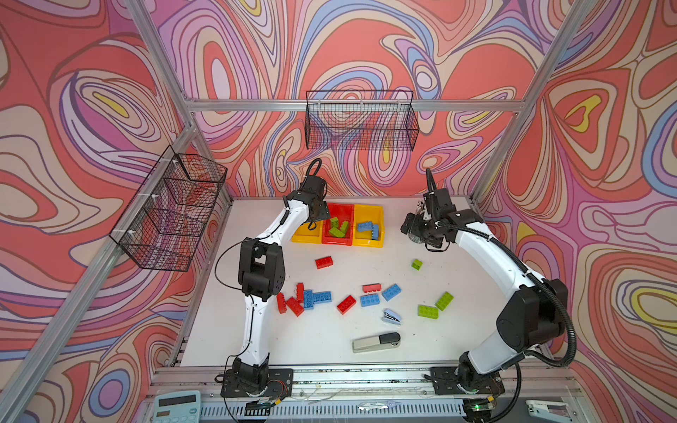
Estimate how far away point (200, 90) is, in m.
0.903
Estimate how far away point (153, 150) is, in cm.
78.3
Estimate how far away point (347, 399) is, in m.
0.724
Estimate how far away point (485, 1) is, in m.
0.742
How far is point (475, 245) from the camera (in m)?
0.558
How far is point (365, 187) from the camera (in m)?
1.255
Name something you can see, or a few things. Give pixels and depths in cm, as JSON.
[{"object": "green lego brick", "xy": [430, 312], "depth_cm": 86.7}, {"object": "green lego brick angled", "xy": [446, 299], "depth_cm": 89.5}, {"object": "blue lego brick", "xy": [370, 299], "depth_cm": 90.2}, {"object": "white calculator", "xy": [170, 406], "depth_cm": 69.3}, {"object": "white device", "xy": [543, 410], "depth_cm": 68.4}, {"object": "red lego brick", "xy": [348, 302], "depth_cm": 89.3}]
